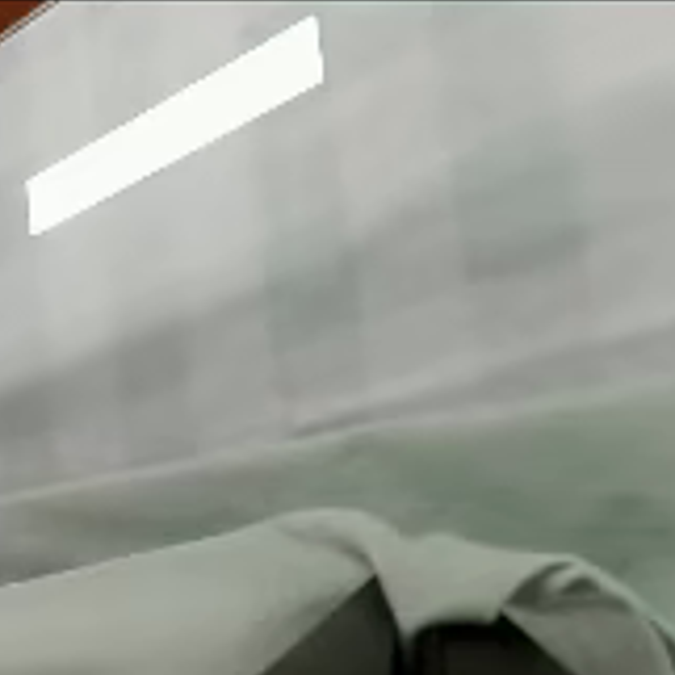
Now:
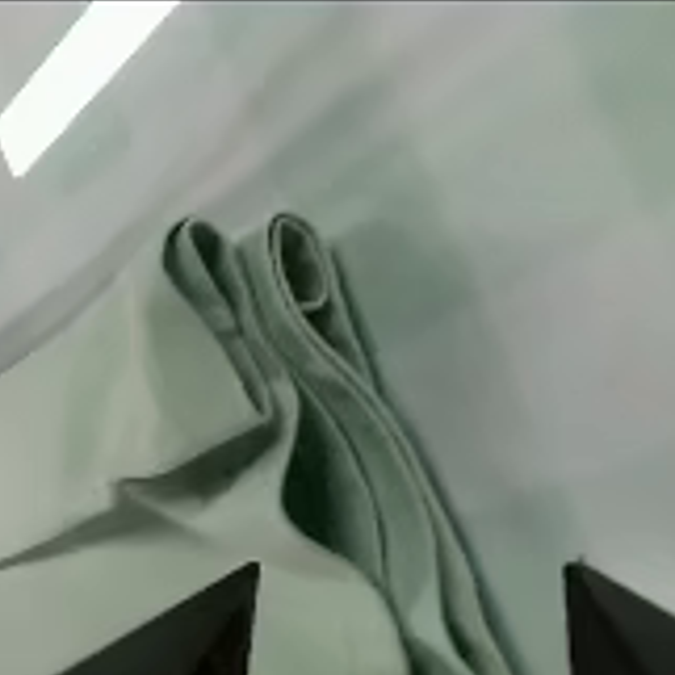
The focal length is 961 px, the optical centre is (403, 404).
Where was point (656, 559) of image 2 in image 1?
out of view
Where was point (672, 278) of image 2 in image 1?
out of view
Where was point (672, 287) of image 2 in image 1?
out of view
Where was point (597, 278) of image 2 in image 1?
out of view
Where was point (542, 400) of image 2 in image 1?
out of view
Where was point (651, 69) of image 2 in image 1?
out of view
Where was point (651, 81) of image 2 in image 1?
out of view
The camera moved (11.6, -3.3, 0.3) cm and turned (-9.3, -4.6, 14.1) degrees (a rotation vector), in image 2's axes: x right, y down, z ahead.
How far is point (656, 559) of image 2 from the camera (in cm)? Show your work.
In image 1: out of view, so can't triangulate
Depth ≈ 19.1 cm
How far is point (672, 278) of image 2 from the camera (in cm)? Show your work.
In image 1: out of view, so can't triangulate
Depth ≈ 18.0 cm
